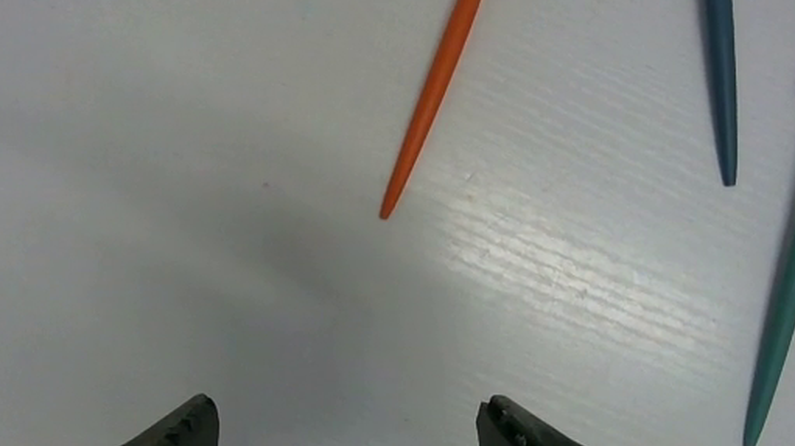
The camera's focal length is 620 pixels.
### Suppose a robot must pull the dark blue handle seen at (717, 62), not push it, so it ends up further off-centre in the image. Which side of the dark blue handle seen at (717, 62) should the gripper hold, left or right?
right

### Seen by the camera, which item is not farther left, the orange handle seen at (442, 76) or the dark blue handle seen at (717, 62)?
the dark blue handle

